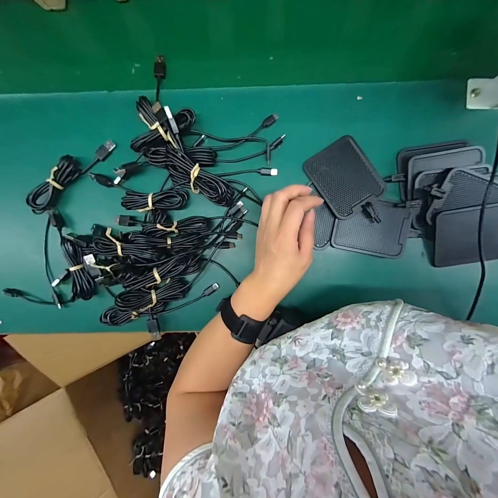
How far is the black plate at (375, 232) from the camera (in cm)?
32.9
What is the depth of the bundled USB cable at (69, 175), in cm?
33.4
